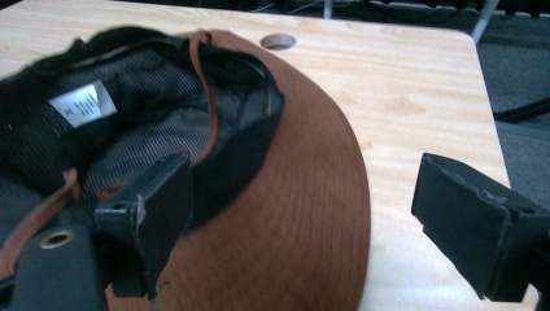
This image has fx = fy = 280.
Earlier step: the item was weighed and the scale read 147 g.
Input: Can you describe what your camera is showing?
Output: A brown-brimmed hat with a black mesh inside and a white label lies on a light wooden table, with black gripper fingers on either side of the view.
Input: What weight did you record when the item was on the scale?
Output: 147 g
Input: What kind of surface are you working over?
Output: A light wood-grain tabletop
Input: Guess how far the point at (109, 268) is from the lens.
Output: About 63 mm
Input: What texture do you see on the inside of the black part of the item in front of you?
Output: It has a fine mesh texture.
